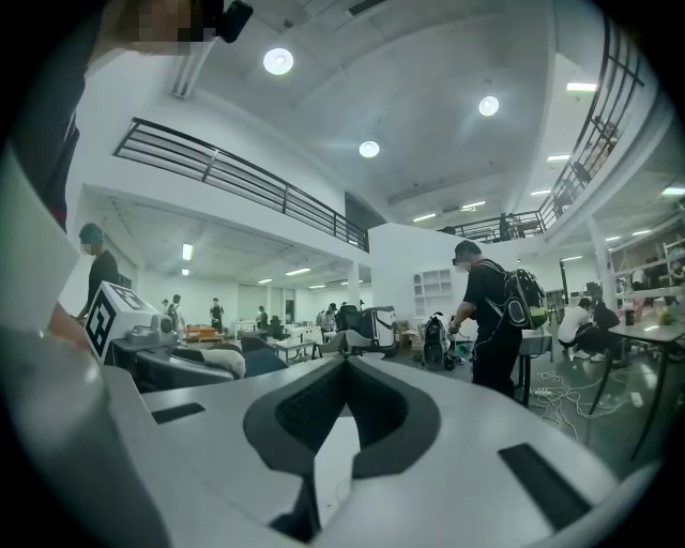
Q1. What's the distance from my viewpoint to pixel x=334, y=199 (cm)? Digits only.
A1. 535.4

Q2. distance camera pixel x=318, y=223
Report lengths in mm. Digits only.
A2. 4424

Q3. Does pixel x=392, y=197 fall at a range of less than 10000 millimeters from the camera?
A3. Yes

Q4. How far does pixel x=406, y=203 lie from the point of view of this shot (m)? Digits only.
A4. 8.199

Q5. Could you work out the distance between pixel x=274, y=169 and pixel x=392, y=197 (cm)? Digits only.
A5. 621.0

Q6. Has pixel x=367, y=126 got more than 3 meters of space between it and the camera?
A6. Yes

